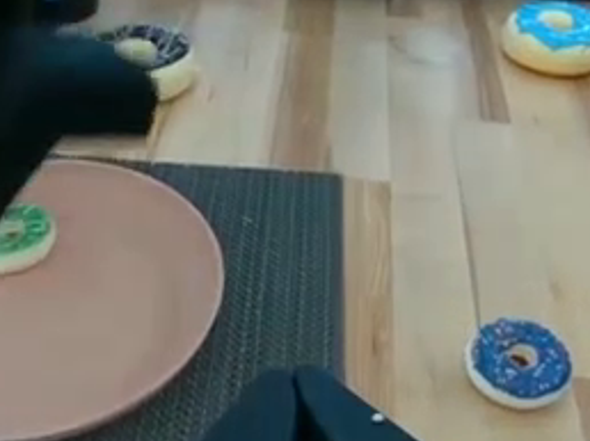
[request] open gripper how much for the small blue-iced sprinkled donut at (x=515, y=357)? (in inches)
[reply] 2.0 inches.
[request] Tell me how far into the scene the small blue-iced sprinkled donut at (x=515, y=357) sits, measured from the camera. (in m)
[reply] 0.361 meters.
